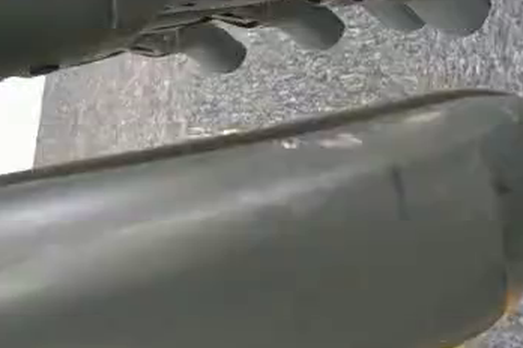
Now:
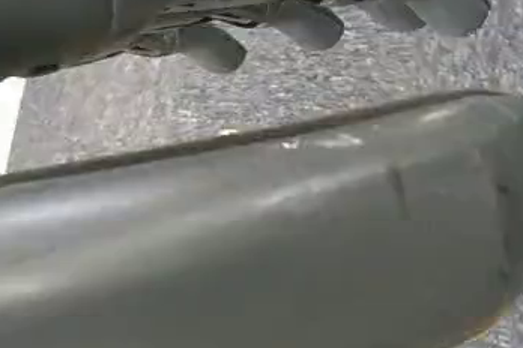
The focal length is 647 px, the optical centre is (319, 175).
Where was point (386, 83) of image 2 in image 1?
[397, 75]
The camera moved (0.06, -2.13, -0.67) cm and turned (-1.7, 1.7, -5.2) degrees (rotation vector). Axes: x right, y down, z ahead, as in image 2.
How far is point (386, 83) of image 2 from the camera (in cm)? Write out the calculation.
Match in image 1: (397, 75)
Lens distortion: small
Corrected for the turn = (397, 75) rotated by (1.7, -1.7, 5.2) degrees = (388, 62)
Disparity in y = 62 - 83 = -21 px
Pixels from centre = 62 - 175 = -113 px
Depth = (focal length * move down - pixels from centre * move ahead) / disparity = (647 * (-2.13) - (-113) * (-0.67)) / (-21) = (-1378.11 - 75.71) / (-21) = -1453.82 / (-21) = 69.2 cm
